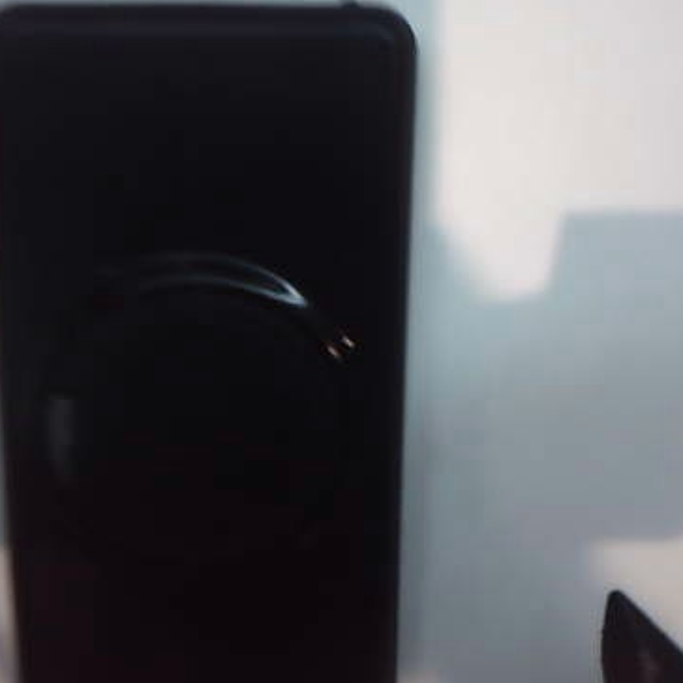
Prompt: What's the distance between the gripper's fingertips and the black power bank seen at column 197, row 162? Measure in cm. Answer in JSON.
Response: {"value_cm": 6.9}

